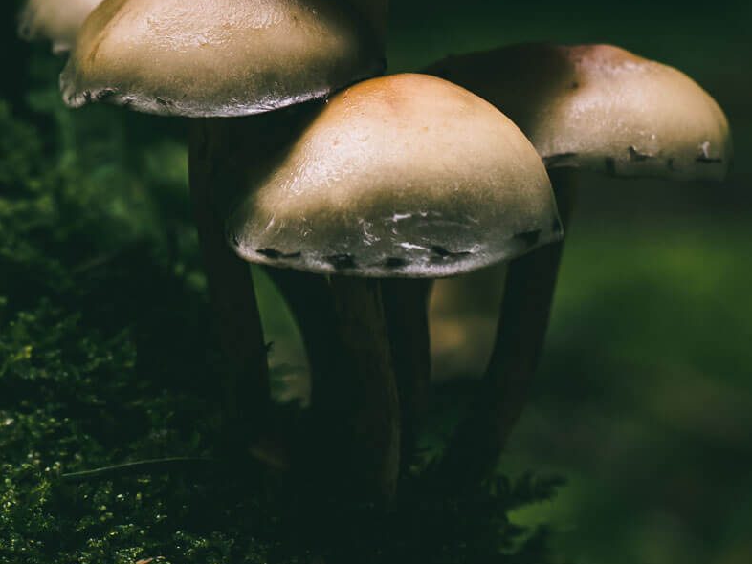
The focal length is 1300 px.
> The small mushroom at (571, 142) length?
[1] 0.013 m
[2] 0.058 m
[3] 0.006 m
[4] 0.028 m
[2] 0.058 m
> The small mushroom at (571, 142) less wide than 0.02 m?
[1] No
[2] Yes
[1] No
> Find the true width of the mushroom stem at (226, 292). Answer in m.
0.006 m.
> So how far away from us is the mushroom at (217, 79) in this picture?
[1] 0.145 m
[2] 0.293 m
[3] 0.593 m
[1] 0.145 m
